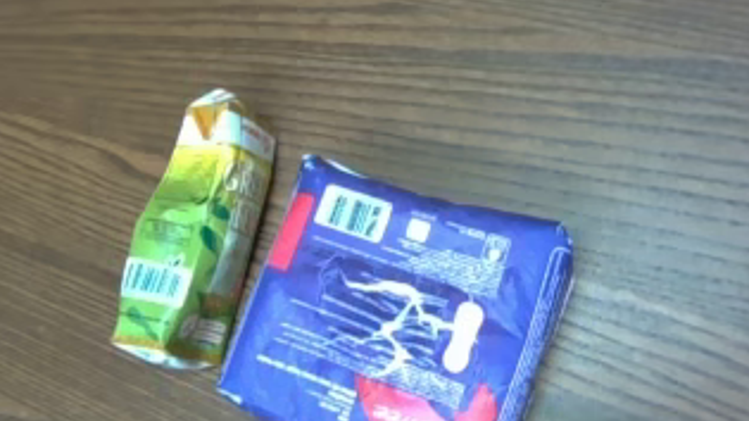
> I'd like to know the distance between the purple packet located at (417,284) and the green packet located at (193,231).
115 mm
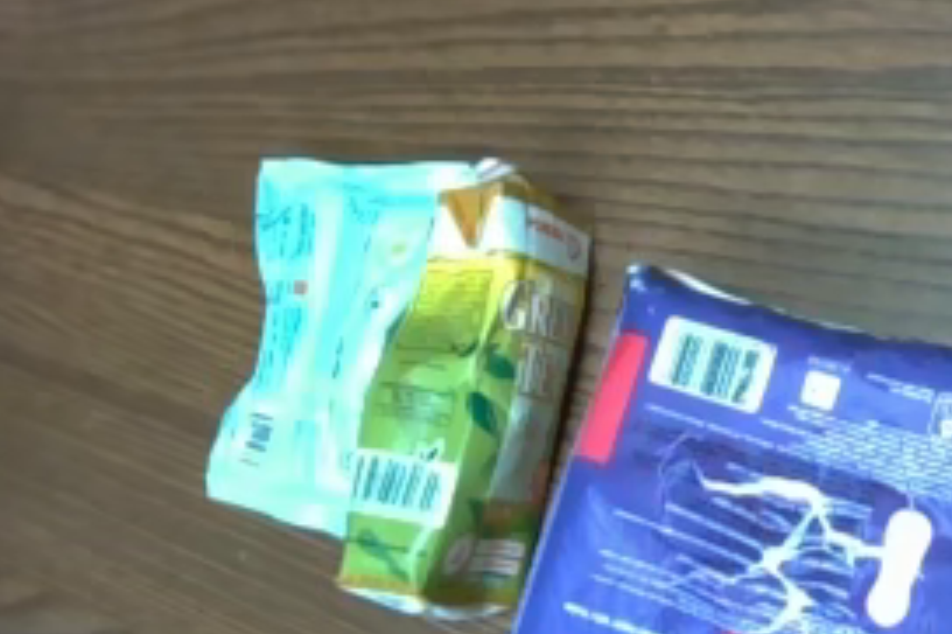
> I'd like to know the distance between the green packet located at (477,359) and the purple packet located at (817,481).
112 mm
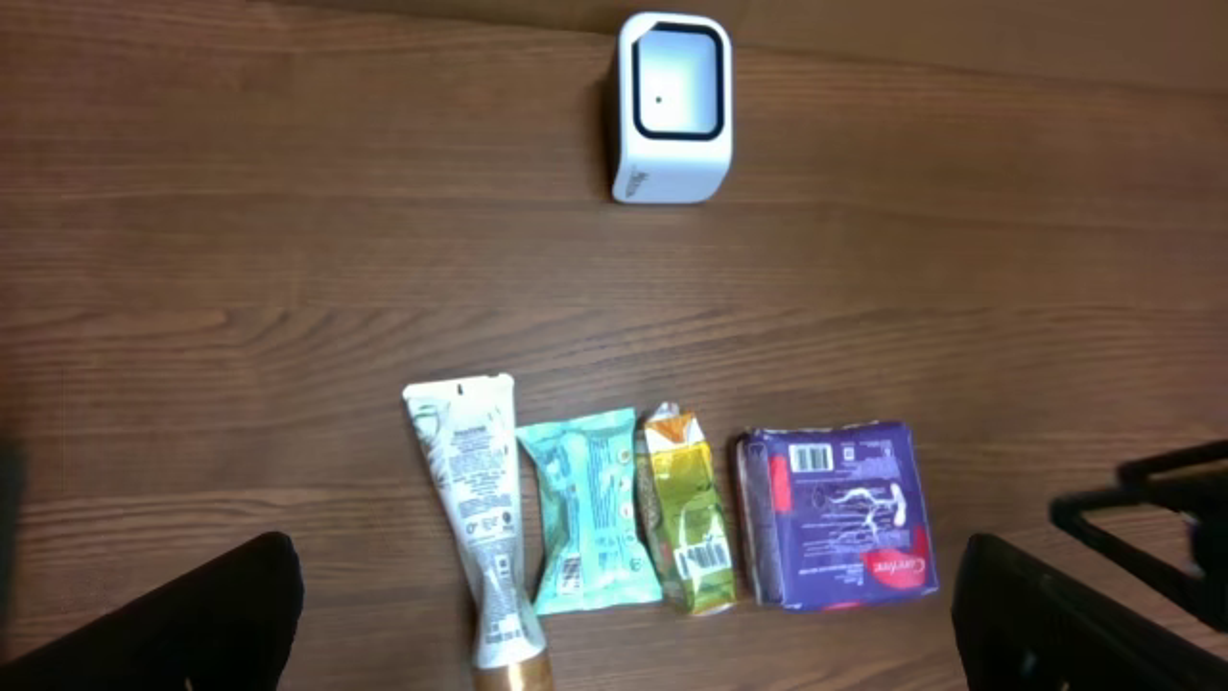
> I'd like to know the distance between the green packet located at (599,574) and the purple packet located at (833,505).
168 mm
